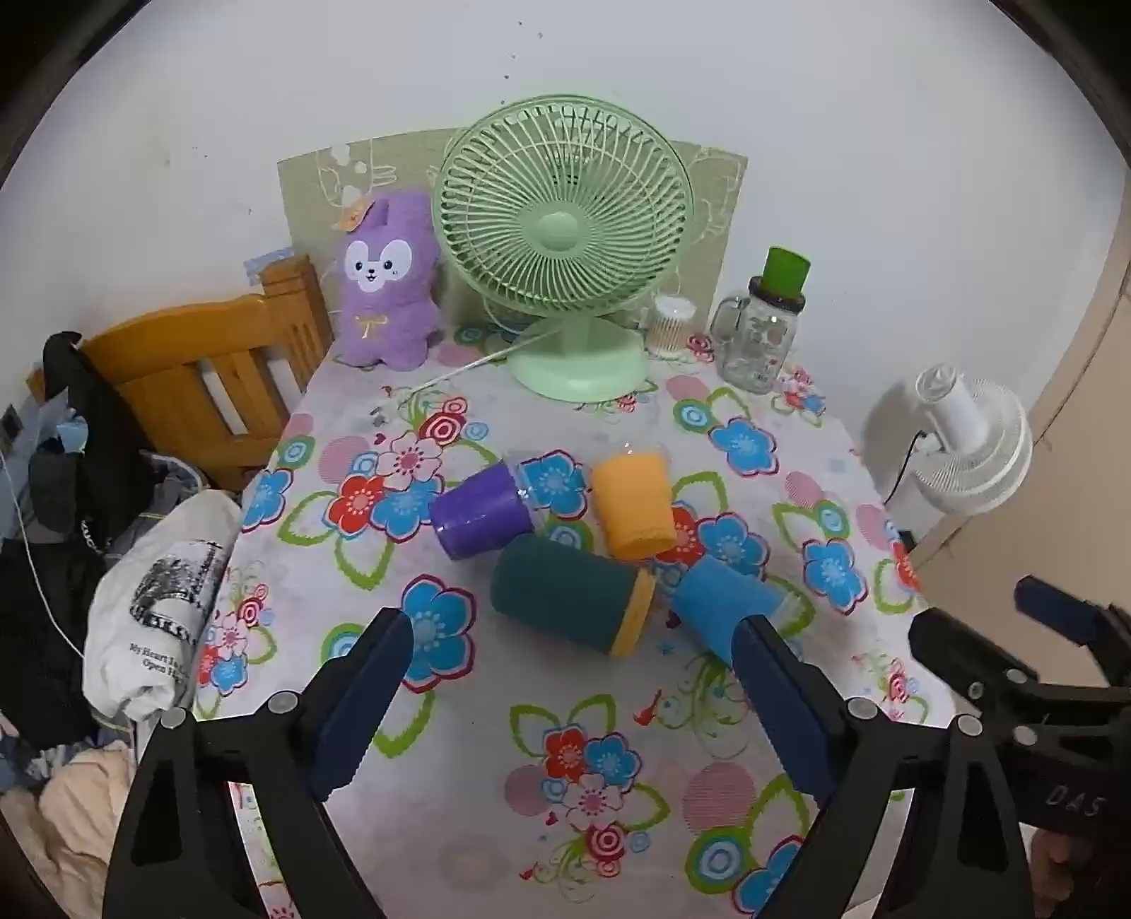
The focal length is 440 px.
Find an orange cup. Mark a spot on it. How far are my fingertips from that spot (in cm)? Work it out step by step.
Where the fingertips would meet: at (568, 605), depth ≈ 13.1 cm
Orange cup: at (630, 483), depth ≈ 34.4 cm
Forward = object depth - fingertip depth = 34.4 - 13.1 = 21.3 cm
Right of the fingertips ≈ 4.9 cm
Down from the fingertips ≈ -4.2 cm
Straight-line distance = sqrt(forward^2 + right^2 + down^2) = sqrt(21.3^2 + 4.9^2 + (-4.2)^2) = 22.3 cm
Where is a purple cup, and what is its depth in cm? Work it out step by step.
Pixel: (481, 514)
Opposite edges: (437, 536), (520, 495)
Span in the image = sqrt((520 - 437)^2 + (536 - 495)^2) = 93 px
True span ≈ 7.1 cm
Depth = focal length * true span / span in the image = 440 * 7.1 / 93 = 33.6 cm
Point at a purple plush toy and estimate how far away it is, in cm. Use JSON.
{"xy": [390, 256], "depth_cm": 41.8}
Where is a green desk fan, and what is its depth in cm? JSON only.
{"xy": [563, 206], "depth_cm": 27.4}
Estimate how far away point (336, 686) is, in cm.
7.6
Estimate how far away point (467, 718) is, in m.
0.274
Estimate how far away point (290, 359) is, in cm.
53.2
